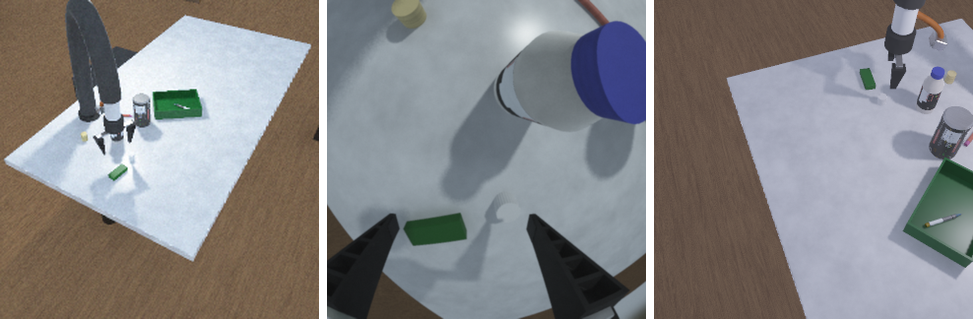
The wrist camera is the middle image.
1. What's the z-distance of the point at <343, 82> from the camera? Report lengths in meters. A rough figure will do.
I'd estimate 0.13 meters.
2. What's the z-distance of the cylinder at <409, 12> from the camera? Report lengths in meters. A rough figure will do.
I'd estimate 0.10 meters.
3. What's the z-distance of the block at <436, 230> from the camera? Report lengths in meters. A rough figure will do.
I'd estimate 0.17 meters.
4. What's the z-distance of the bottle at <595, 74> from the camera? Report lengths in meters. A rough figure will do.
I'd estimate 0.03 meters.
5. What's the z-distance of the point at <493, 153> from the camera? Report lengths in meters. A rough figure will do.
I'd estimate 0.17 meters.
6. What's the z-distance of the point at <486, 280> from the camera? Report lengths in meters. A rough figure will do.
I'd estimate 0.23 meters.
